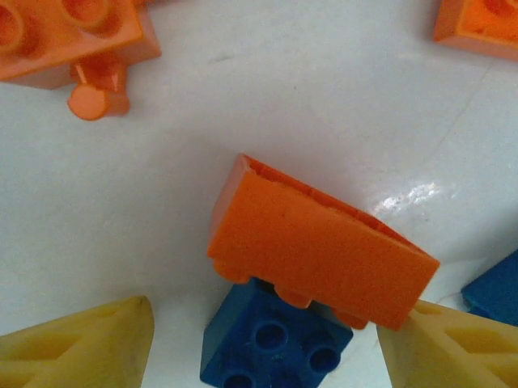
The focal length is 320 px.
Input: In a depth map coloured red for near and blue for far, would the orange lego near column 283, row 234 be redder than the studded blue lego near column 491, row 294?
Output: Yes.
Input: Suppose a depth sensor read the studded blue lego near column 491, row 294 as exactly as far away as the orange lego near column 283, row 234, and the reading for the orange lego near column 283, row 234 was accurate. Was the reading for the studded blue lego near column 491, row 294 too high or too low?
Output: Too low.
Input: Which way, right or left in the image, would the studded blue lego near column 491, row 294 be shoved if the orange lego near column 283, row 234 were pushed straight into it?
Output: Right.
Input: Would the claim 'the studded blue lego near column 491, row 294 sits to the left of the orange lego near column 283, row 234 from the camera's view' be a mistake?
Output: Yes.
